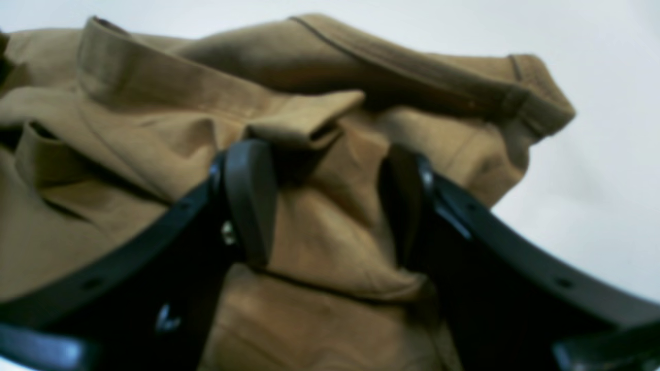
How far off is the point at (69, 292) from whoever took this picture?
4.9 centimetres
